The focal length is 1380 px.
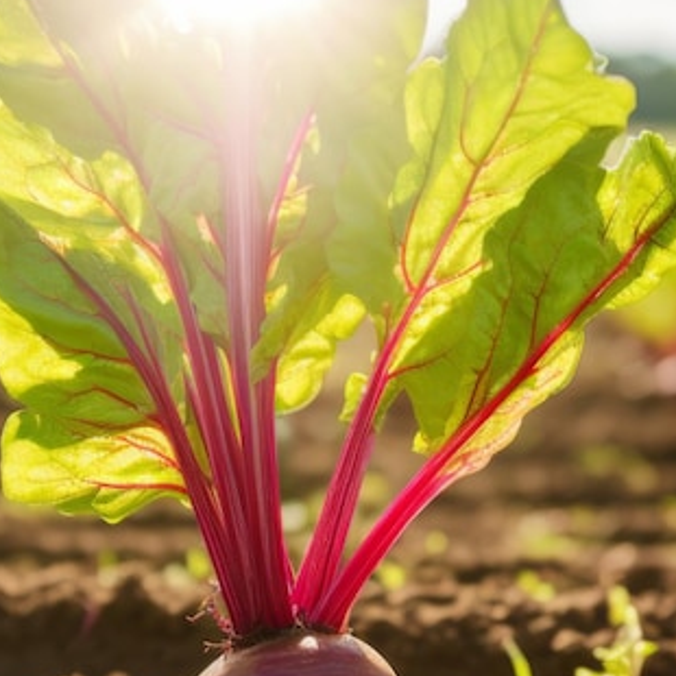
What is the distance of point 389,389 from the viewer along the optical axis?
2.57m

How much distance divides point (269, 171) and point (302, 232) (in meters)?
0.13

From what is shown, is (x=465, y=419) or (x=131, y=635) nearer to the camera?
(x=465, y=419)

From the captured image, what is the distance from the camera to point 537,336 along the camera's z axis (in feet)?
8.26

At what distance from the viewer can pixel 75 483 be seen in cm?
270

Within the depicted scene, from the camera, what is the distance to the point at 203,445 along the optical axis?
104 inches

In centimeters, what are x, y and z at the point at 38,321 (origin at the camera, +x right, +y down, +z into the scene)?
(-55, -3, 256)

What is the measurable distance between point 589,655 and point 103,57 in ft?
6.33

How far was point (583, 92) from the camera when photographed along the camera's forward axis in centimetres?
231

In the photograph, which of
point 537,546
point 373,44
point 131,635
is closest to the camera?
point 373,44

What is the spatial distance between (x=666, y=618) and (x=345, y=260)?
1856 mm

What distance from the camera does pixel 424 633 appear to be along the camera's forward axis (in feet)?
11.5

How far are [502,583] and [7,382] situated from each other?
2290 millimetres

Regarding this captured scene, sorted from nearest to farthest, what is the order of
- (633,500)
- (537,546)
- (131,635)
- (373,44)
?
(373,44), (131,635), (537,546), (633,500)

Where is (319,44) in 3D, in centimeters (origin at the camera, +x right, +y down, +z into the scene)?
(-3, -47, 231)

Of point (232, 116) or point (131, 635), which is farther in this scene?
point (131, 635)

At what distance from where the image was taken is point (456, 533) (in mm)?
5824

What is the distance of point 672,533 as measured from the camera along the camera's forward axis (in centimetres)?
576

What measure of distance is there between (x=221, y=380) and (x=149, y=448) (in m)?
0.26

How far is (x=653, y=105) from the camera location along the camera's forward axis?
42.5 metres

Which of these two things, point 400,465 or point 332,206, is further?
point 400,465

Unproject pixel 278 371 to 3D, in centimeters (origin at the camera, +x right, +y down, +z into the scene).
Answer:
(-11, 7, 264)

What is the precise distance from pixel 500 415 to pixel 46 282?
2.87ft
